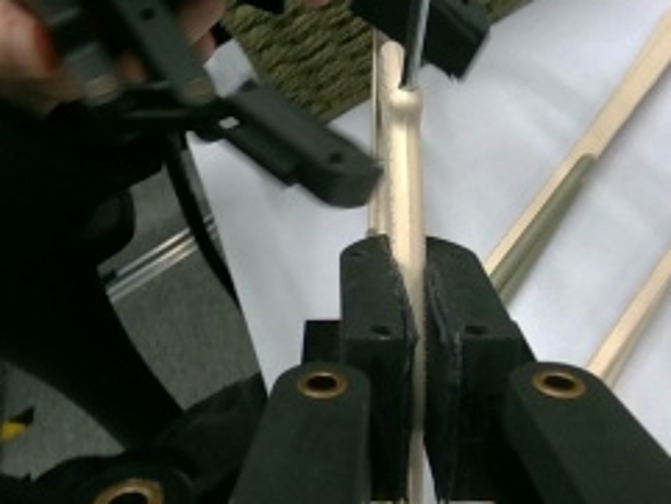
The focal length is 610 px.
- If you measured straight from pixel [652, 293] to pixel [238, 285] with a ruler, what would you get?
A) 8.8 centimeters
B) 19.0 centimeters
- B
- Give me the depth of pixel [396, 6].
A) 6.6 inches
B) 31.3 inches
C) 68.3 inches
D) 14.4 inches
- A
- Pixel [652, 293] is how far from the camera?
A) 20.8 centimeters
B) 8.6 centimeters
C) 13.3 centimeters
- A
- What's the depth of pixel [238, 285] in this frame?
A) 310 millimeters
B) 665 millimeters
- A
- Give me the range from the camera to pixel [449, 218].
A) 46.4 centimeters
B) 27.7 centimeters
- B
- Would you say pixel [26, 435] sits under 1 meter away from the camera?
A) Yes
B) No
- B
